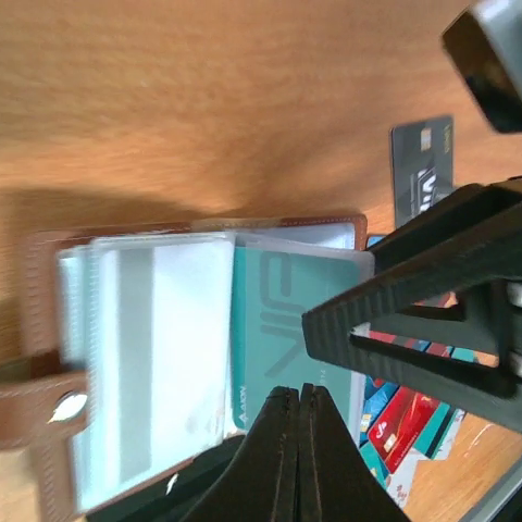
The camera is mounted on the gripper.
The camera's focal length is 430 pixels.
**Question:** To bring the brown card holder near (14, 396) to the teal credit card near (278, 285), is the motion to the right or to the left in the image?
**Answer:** right

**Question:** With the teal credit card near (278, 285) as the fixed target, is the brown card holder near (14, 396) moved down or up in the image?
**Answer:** up

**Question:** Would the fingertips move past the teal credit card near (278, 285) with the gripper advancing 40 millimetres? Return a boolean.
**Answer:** False

